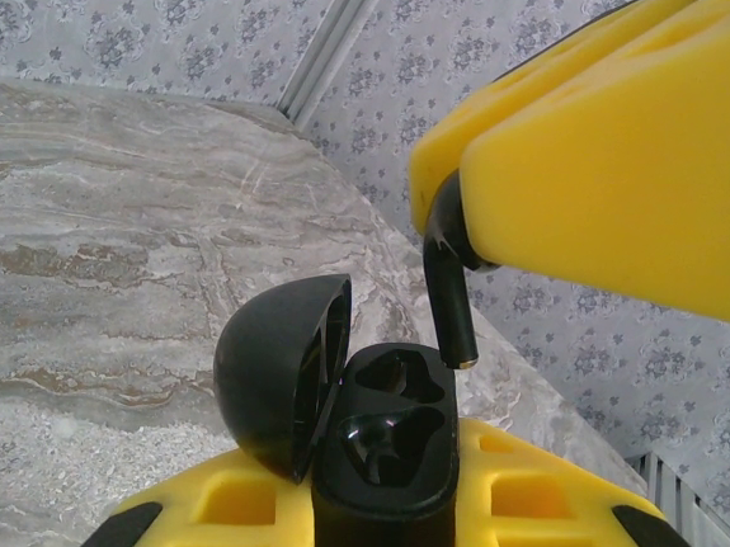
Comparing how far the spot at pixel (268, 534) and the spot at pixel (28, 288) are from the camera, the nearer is the spot at pixel (268, 534).
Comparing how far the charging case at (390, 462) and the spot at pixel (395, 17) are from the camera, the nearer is the charging case at (390, 462).
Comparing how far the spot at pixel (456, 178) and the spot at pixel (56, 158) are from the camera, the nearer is the spot at pixel (456, 178).
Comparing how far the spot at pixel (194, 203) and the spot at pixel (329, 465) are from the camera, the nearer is the spot at pixel (329, 465).
